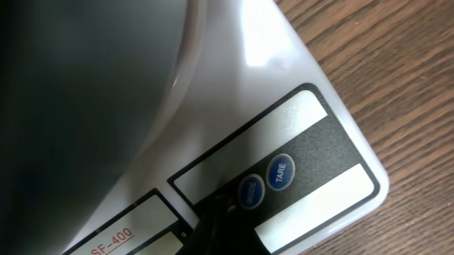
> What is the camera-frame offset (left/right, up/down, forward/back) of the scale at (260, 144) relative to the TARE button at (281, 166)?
0.8 cm left, 0.9 cm up, 0.2 cm back
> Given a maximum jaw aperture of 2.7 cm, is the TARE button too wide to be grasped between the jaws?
Nope
